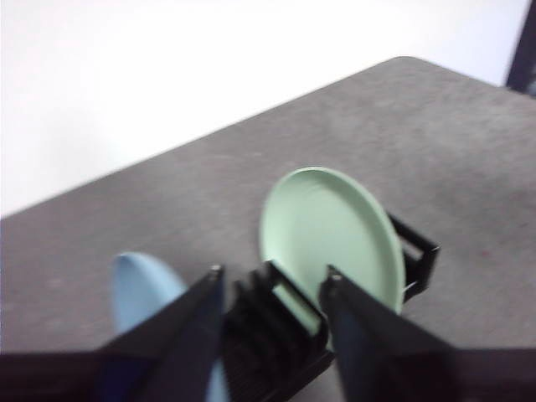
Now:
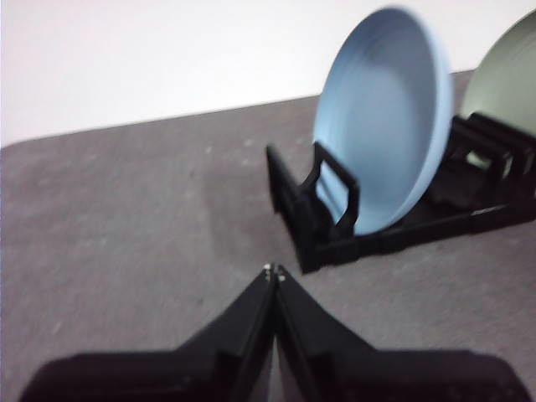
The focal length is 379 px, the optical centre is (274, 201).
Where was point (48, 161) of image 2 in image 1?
out of view
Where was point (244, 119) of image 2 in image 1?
[44, 236]
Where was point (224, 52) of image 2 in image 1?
out of view
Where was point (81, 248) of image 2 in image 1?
out of view
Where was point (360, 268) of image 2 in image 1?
out of view
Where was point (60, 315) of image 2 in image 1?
out of view
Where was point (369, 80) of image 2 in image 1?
[151, 293]
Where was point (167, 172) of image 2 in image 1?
out of view
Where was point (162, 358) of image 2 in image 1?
on the gripper
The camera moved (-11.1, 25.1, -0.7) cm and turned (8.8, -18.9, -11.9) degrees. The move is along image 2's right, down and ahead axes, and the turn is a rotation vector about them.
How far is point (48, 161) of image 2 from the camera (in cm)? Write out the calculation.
Match in image 1: out of view, so can't triangulate
Depth by eye ≈ 60.7 cm
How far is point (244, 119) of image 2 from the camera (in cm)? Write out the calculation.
Match in image 1: (44, 236)
Lens distortion: small
With the camera's turn undone = (44, 236) rotated by (-8.8, 18.9, 11.9) degrees = (181, 256)
Disparity in y = 256 − 119 = 137 px
Pixels from centre = 256 − 201 = 55 px
Depth = (focal length × move down − pixels from centre × move ahead) ÷ disparity = (379 × 25.1 − 55 × (-0.7)) ÷ 137 = (9512.9 − (-38.5)) ÷ 137 = 9551.4 ÷ 137 = 69.7 cm
